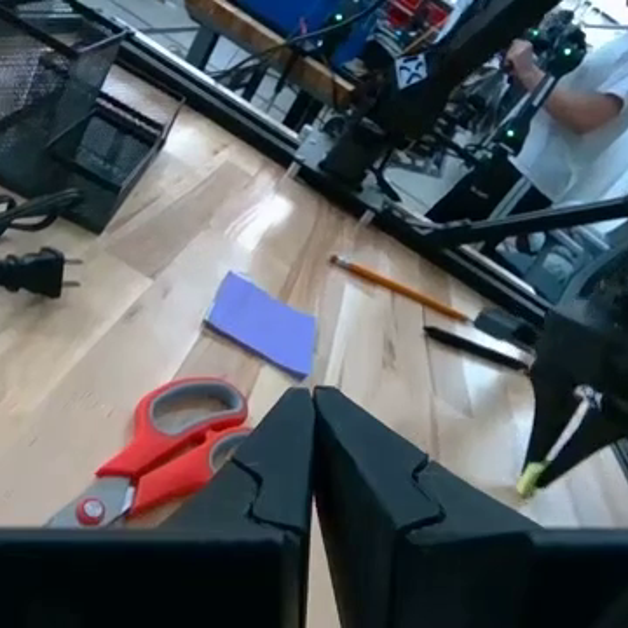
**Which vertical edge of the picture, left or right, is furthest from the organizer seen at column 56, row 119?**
Right.

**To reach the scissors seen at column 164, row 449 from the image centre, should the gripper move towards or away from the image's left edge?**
Towards.

